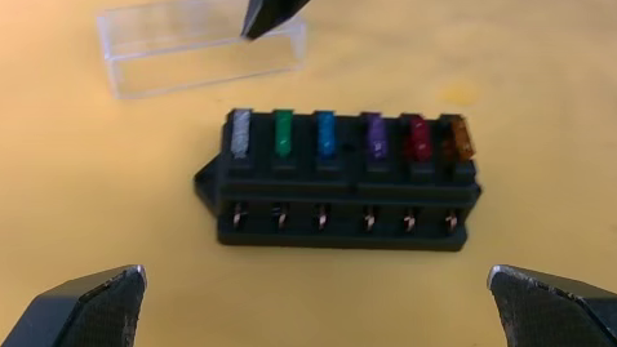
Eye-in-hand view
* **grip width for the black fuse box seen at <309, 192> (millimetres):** 51
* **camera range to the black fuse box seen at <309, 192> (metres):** 0.188
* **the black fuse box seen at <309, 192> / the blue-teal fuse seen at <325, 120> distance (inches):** 1.2
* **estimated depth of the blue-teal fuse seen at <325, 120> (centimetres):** 19.4
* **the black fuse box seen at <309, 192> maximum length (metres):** 0.110
